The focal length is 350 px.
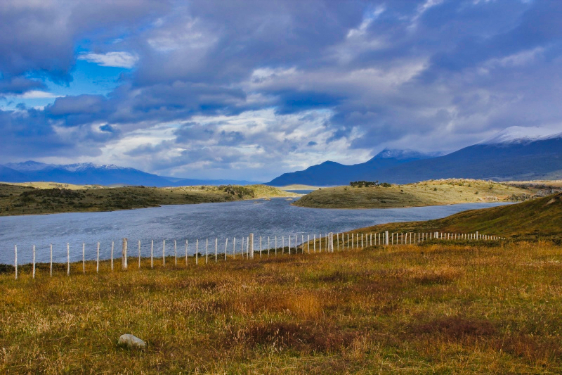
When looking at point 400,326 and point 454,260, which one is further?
point 454,260

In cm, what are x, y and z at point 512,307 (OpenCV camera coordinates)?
(744, 386, 1120)

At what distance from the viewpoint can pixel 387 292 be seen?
13.8 m

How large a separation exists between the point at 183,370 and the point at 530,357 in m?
7.39

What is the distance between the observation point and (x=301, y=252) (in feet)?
121

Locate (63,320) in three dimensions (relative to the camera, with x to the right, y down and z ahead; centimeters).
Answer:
(-670, 409, 1074)

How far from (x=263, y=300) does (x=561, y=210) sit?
1949 inches

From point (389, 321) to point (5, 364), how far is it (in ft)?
31.9

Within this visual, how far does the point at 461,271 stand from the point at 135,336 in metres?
15.1

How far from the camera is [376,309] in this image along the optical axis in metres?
11.5

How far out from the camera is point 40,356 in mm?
8258

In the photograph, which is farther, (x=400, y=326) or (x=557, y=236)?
(x=557, y=236)

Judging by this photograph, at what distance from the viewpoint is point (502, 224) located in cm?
4912

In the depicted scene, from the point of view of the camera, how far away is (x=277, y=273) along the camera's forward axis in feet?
64.4

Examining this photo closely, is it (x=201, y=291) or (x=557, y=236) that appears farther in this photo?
(x=557, y=236)

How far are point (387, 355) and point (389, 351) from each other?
19 centimetres

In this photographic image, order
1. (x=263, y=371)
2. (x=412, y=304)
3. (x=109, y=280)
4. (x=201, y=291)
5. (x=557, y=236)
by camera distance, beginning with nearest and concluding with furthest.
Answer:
1. (x=263, y=371)
2. (x=412, y=304)
3. (x=201, y=291)
4. (x=109, y=280)
5. (x=557, y=236)

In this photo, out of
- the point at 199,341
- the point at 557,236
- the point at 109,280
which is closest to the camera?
the point at 199,341

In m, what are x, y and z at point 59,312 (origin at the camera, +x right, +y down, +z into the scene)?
(-7.51, 4.24, 11.81)

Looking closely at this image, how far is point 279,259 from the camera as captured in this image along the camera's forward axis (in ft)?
91.9

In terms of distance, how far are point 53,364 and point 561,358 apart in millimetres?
11071

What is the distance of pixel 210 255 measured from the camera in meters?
42.4

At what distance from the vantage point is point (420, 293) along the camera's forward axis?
13328mm
